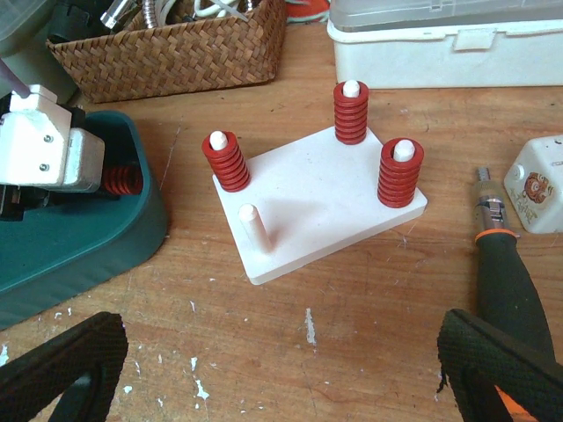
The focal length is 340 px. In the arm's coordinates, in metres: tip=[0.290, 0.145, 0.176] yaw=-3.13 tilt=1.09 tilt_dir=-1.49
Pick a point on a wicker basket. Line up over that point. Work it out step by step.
Wicker basket: pixel (175, 43)
Going straight down, the gripper lands at: (318, 398)
Gap right in the picture: about -0.130 m
Gap up in the picture: about 0.333 m
Picture right, in the arm's axes = (cos(yaw), sin(yaw)) = (cos(-3.13), sin(-3.13)) = (-1.000, -0.012)
Picture up, in the arm's axes = (-sin(yaw), cos(yaw)) = (0.012, -1.000)
Move = gap right * picture right + gap up * picture up = -0.130 * (-1.000, -0.012) + 0.333 * (0.012, -1.000) = (0.134, -0.331) m
New position = tip + move = (0.290, 0.145) + (0.134, -0.331) = (0.424, -0.186) m
Distance to move = sqrt(0.134^2 + (-0.331)^2) = 0.357 m
Lined up before the move (within 0.02 m)? 0.357 >= 0.02, so no
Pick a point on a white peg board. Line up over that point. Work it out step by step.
White peg board: pixel (325, 201)
Going straight down, the gripper lands at: (318, 398)
Gap right in the picture: about 0.016 m
Gap up in the picture: about 0.148 m
Picture right, in the arm's axes = (cos(yaw), sin(yaw)) = (cos(-3.13), sin(-3.13)) = (-1.000, -0.012)
Picture up, in the arm's axes = (-sin(yaw), cos(yaw)) = (0.012, -1.000)
Move = gap right * picture right + gap up * picture up = 0.016 * (-1.000, -0.012) + 0.148 * (0.012, -1.000) = (-0.014, -0.148) m
New position = tip + move = (0.290, 0.145) + (-0.014, -0.148) = (0.276, -0.003) m
Distance to move = sqrt((-0.014)^2 + (-0.148)^2) = 0.149 m
Lined up before the move (within 0.02 m)? 0.149 >= 0.02, so no
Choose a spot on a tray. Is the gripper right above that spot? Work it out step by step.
Tray: pixel (79, 255)
Going straight down, the gripper lands at: (318, 398)
Gap right in the picture: about -0.160 m
Gap up in the picture: about 0.083 m
Picture right, in the arm's axes = (cos(yaw), sin(yaw)) = (cos(-3.13), sin(-3.13)) = (-1.000, -0.012)
Picture up, in the arm's axes = (-sin(yaw), cos(yaw)) = (0.012, -1.000)
Move = gap right * picture right + gap up * picture up = -0.160 * (-1.000, -0.012) + 0.083 * (0.012, -1.000) = (0.161, -0.081) m
New position = tip + move = (0.290, 0.145) + (0.161, -0.081) = (0.451, 0.064) m
Distance to move = sqrt(0.161^2 + (-0.081)^2) = 0.180 m
Lined up (within 0.02 m)? 0.180 >= 0.02, so no
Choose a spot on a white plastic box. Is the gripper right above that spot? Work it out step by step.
White plastic box: pixel (441, 43)
Going straight down, the gripper lands at: (318, 398)
Gap right in the picture: about 0.138 m
Gap up in the picture: about 0.285 m
Picture right, in the arm's axes = (cos(yaw), sin(yaw)) = (cos(-3.13), sin(-3.13)) = (-1.000, -0.012)
Picture up, in the arm's axes = (-sin(yaw), cos(yaw)) = (0.012, -1.000)
Move = gap right * picture right + gap up * picture up = 0.138 * (-1.000, -0.012) + 0.285 * (0.012, -1.000) = (-0.135, -0.287) m
New position = tip + move = (0.290, 0.145) + (-0.135, -0.287) = (0.155, -0.142) m
Distance to move = sqrt((-0.135)^2 + (-0.287)^2) = 0.317 m
Lined up (within 0.02 m)? 0.317 >= 0.02, so no
